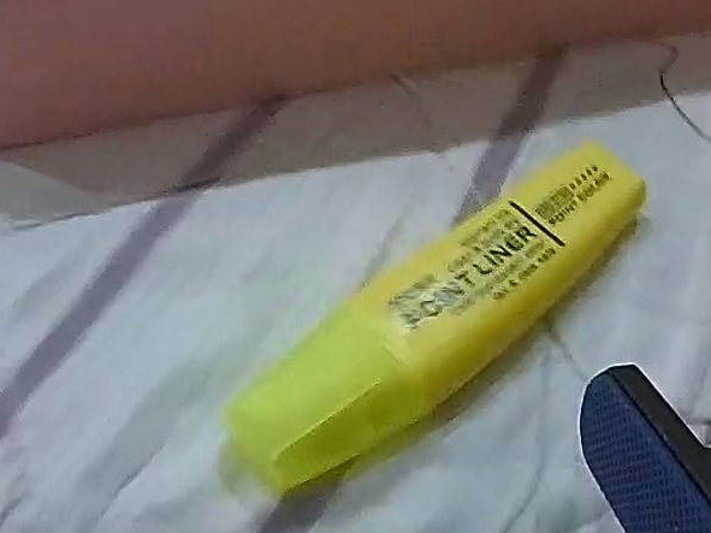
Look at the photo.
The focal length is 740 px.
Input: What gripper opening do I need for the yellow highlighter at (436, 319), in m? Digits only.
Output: 0.025
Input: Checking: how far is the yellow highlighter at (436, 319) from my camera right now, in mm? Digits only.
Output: 128
